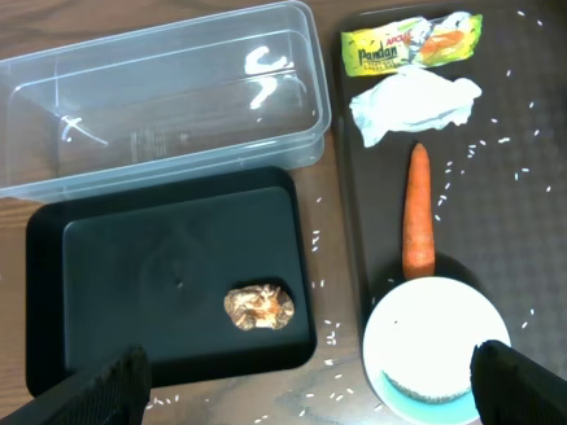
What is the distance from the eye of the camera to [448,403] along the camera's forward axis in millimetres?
356

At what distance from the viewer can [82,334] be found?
0.437m

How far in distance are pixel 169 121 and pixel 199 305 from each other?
20.3 cm

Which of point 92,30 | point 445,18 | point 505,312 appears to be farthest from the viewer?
point 92,30

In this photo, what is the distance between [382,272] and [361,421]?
13.8 centimetres

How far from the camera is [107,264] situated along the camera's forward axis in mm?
449

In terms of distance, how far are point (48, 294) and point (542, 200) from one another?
495mm

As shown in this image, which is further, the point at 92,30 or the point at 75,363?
the point at 92,30

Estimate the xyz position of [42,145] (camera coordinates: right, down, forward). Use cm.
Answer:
(-25.5, -7.1, 46.3)

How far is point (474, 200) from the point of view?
40.1 cm

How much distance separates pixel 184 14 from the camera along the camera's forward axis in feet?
1.659

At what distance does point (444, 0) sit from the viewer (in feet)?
1.487

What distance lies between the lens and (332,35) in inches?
18.06

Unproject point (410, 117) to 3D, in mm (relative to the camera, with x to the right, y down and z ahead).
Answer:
(128, -96, 416)

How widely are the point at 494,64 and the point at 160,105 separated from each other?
36.4cm

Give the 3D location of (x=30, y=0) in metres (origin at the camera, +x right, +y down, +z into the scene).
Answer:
(-0.315, -0.265, 0.545)

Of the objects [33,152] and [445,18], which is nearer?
[445,18]

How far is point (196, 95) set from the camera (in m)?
0.474

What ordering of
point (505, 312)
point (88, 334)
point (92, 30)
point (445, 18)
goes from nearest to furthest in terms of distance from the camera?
point (505, 312) → point (445, 18) → point (88, 334) → point (92, 30)

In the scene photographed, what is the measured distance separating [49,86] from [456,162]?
41.7 centimetres

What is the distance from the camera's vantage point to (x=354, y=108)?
42.8cm

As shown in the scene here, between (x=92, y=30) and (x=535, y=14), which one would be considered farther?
(x=92, y=30)

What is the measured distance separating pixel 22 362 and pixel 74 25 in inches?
15.35
